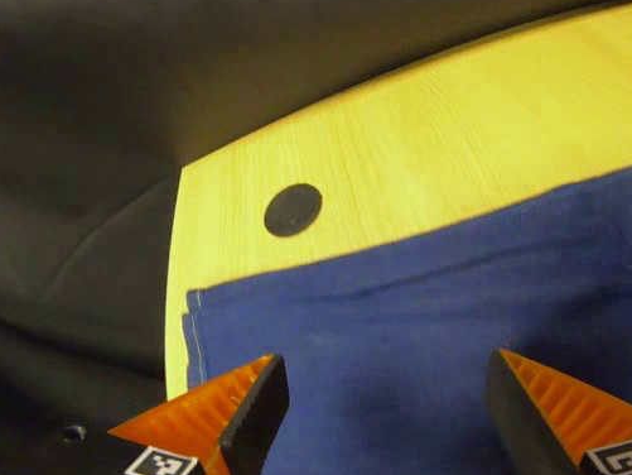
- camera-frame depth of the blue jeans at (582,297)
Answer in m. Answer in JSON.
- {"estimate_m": 0.182}
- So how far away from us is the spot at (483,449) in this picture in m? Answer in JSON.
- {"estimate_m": 0.169}
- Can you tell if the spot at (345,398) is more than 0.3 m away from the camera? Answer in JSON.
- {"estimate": false}
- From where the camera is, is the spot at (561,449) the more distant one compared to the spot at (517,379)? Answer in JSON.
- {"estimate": false}
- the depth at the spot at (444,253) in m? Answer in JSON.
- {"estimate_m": 0.229}
